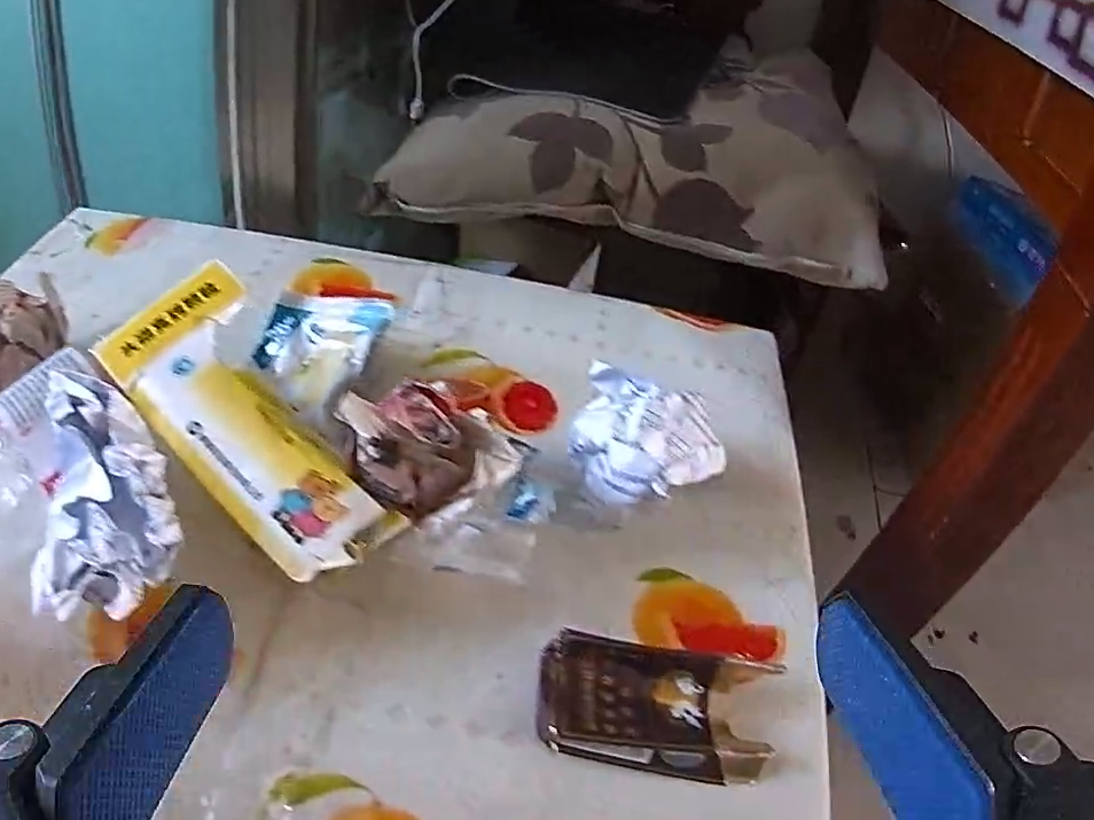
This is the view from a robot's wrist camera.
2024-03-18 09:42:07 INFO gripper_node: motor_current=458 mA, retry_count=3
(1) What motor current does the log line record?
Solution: 458 mA
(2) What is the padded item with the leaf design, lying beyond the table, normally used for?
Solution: It is normally used to make a seat softer and more comfortable.
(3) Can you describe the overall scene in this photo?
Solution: A pale, fruit-patterned table is scattered with rubbish, including crumpled paper, wrappers, a yellow and white box and an open dark carton. Two blue-padded gripper fingers reach in from the bottom corners. Behind the table are a leaf-patterned cushion, a turquoise surface and a reddish-brown wooden beam.
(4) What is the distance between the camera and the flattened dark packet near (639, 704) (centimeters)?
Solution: about 24.9cm
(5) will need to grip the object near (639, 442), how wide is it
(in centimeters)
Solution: about 7.2cm
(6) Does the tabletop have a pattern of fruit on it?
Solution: Yes, it does.
